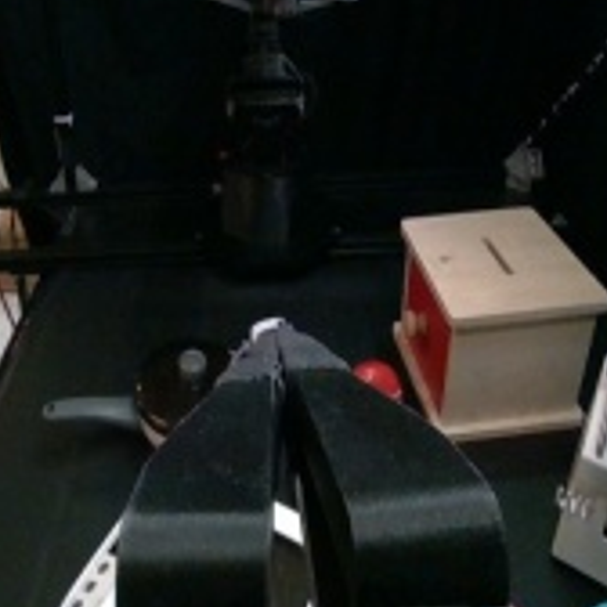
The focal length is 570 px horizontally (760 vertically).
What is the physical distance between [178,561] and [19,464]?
1.675 feet

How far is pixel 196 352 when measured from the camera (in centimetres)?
53.3

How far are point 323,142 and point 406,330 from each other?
0.348 meters

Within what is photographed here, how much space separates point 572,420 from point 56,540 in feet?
1.568

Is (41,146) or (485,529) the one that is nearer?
(485,529)

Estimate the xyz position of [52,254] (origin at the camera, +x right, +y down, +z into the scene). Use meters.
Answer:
(-0.352, -0.051, 0.765)

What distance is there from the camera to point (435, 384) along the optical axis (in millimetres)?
556

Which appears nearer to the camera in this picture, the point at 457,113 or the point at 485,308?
the point at 485,308

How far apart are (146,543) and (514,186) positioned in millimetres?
935

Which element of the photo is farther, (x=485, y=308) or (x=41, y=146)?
(x=41, y=146)

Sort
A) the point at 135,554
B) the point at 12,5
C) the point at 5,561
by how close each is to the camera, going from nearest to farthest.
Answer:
the point at 135,554 < the point at 5,561 < the point at 12,5

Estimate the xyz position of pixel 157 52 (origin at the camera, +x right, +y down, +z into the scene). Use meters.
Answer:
(-0.212, -0.273, 0.800)

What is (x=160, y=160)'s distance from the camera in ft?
2.833

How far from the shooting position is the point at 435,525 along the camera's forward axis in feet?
0.245

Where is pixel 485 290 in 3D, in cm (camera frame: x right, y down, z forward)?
(16.3, -0.9, 52.8)

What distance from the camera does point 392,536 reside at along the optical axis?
74 millimetres

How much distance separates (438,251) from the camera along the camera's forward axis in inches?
22.78

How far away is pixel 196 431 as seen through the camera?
3.64 inches

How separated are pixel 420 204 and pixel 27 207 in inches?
23.26

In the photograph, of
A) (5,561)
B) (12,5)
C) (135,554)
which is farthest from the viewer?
(12,5)

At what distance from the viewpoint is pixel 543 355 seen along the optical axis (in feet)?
1.768

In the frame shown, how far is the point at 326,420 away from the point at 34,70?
83.4 cm

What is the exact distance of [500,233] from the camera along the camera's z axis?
1.996 ft
